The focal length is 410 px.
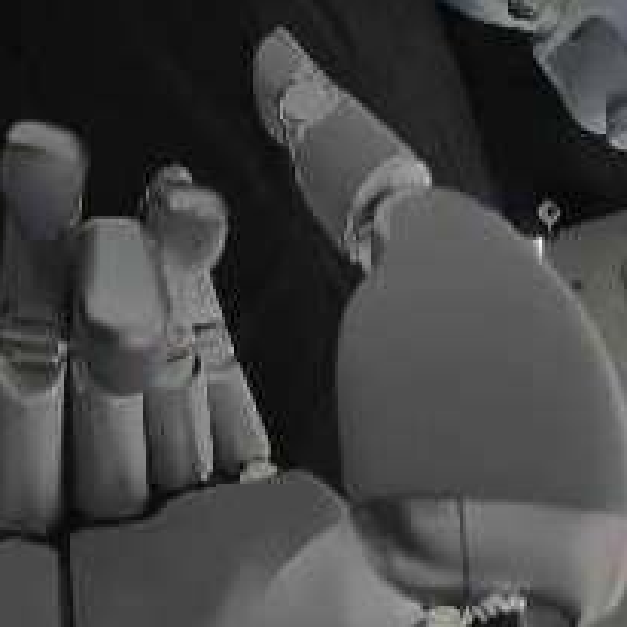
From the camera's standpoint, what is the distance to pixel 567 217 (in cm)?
274.3

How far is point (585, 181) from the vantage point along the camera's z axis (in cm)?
255.4

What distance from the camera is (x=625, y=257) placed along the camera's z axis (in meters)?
2.253

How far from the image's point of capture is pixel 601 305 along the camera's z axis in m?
2.149

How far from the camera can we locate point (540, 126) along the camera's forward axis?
2531 millimetres

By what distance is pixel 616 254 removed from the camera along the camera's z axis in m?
2.300
